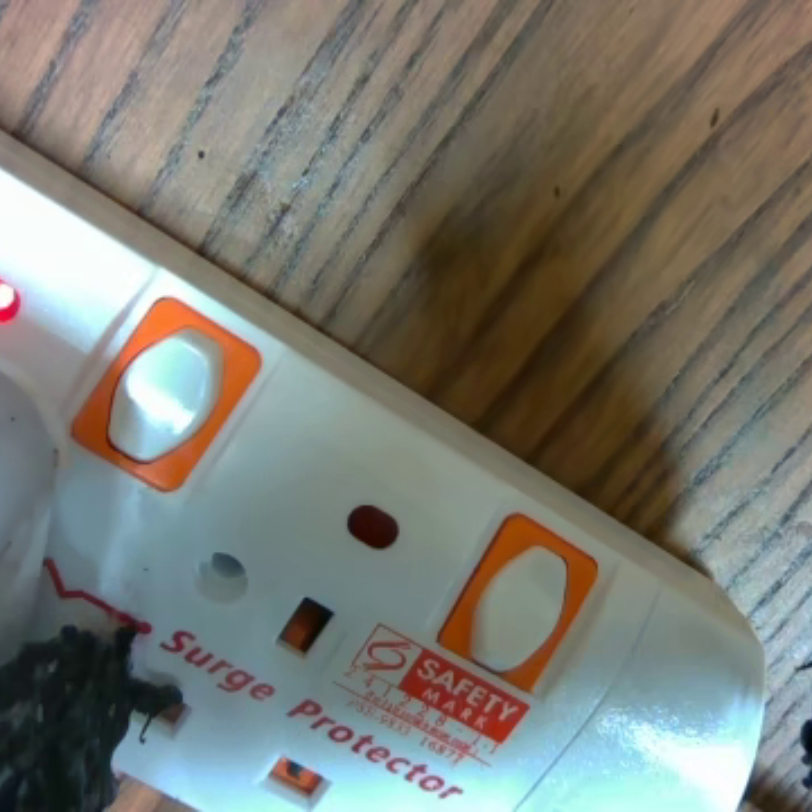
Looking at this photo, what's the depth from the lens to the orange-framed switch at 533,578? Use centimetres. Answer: 10.2 cm
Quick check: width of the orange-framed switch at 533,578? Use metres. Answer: 0.016 m
